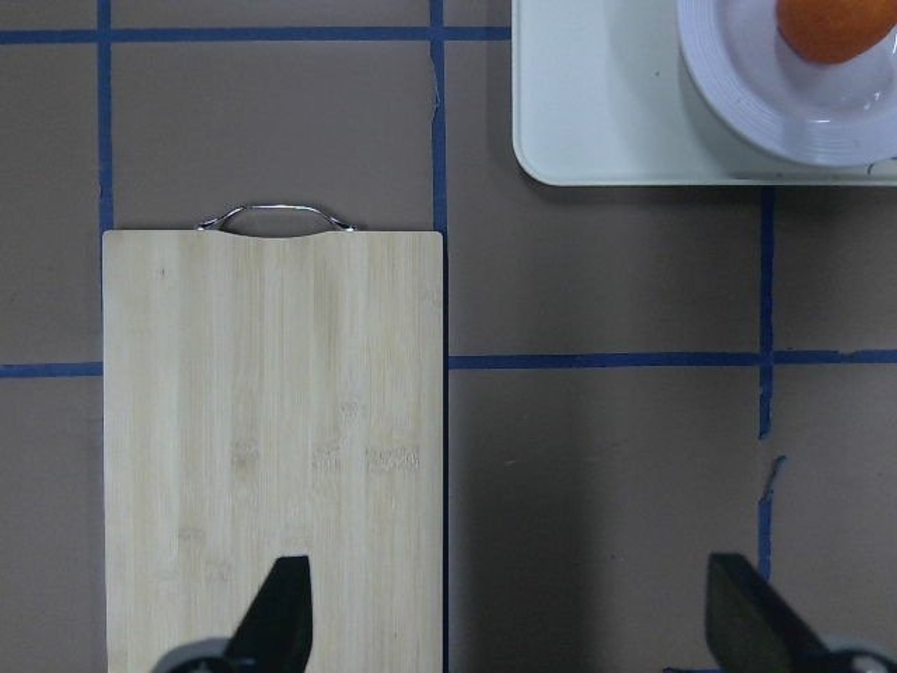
Do you need to move left to be aligned with the orange @ (830, 31)?
No
How far ahead of the fingertips is the orange @ (830, 31), measured along the gripper's pointing direction?
About 11.4 inches
